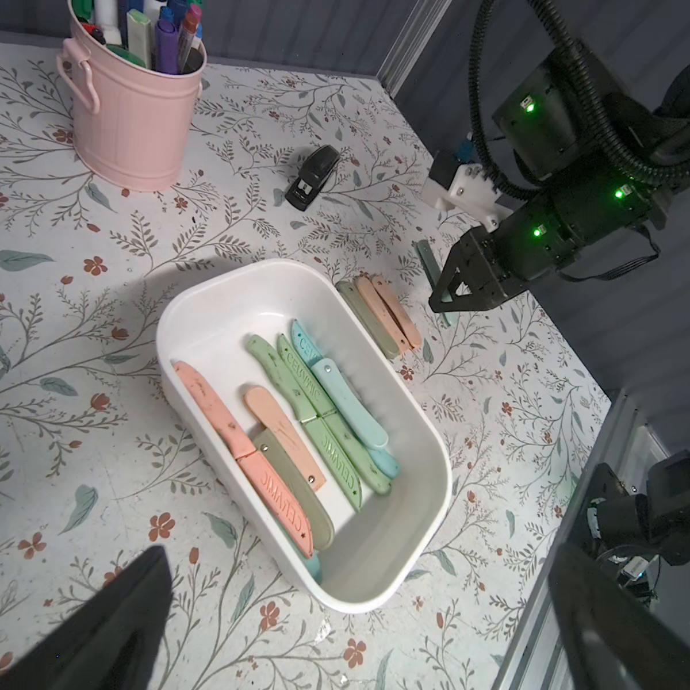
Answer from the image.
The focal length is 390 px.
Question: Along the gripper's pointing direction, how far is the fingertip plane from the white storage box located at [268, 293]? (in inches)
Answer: Roughly 10.9in.

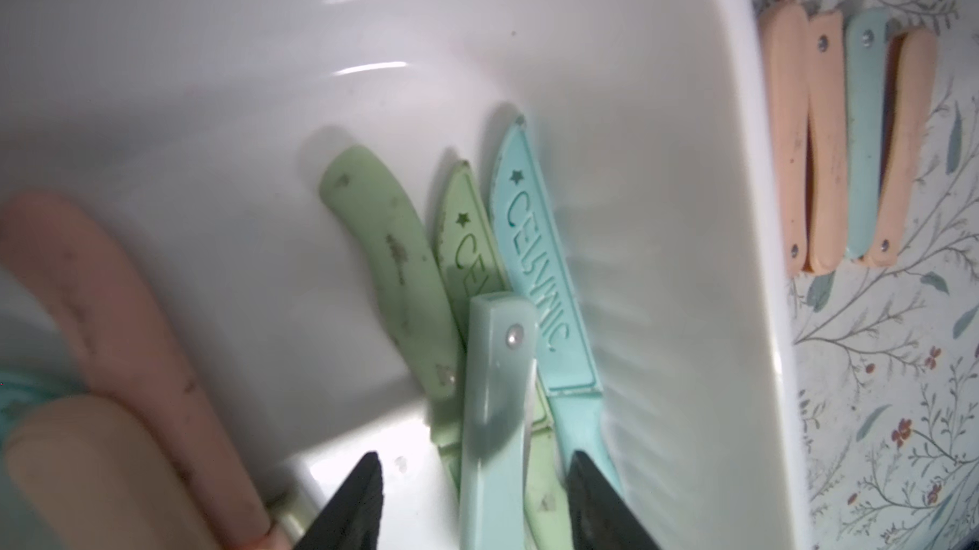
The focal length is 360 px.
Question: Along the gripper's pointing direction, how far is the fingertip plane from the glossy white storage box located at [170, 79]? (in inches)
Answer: Roughly 1.1in.

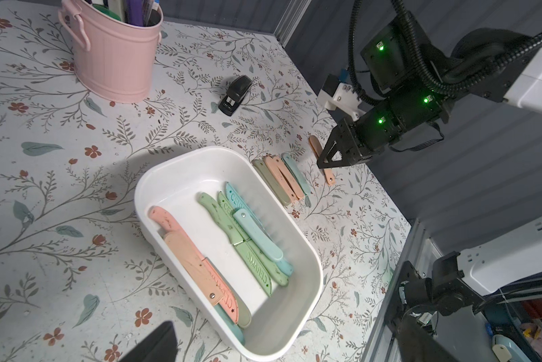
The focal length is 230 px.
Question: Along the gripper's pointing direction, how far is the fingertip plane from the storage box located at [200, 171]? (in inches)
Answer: Roughly 10.0in.

